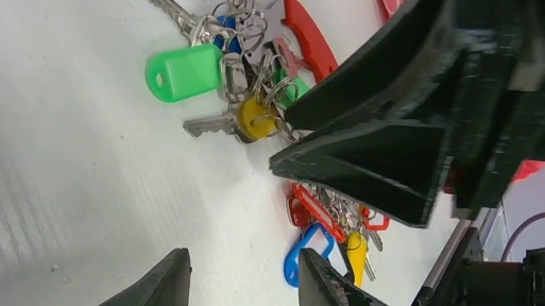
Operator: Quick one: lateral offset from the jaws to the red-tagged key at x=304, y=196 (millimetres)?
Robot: 36 mm right or so.
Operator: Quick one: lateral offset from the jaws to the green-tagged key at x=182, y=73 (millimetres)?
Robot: 27 mm left or so.
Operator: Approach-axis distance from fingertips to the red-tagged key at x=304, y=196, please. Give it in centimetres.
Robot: Around 8.1 cm forward.
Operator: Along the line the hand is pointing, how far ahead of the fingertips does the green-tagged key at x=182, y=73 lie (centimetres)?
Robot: Roughly 8.4 cm.
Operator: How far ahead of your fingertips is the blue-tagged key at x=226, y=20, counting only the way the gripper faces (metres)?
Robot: 0.133 m ahead.
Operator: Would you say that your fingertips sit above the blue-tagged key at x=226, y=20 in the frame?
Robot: No.
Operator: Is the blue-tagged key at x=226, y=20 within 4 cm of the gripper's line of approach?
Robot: yes
